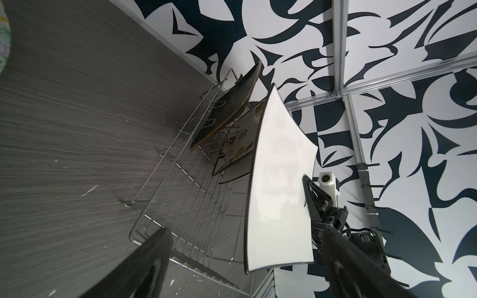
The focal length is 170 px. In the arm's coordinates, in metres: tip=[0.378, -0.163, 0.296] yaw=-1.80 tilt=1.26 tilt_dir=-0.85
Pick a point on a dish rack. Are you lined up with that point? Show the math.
Dish rack: at (181, 200)
Spot straight below the gripper: (51, 231)
Offset right in the picture ≈ 0.201 m
Offset up in the picture ≈ 0.056 m
Picture right, in the arm's axes = (cos(yaw), sin(yaw)) = (cos(-1.80), sin(-1.80)) = (-0.227, -0.974)
Picture up, in the arm's axes = (-sin(yaw), cos(yaw)) = (0.974, -0.227)
Move = offset right × picture right + offset up × picture up = 0.201 × (-0.227, -0.974) + 0.056 × (0.974, -0.227) = (0.009, -0.208) m
Target = tip + move = (0.378, -0.163) + (0.009, -0.208) = (0.387, -0.371) m
Length of the move = √(0.009² + (-0.208)²) = 0.208 m
Lined up (within 0.02 m)? 0.208 ≥ 0.02, so no
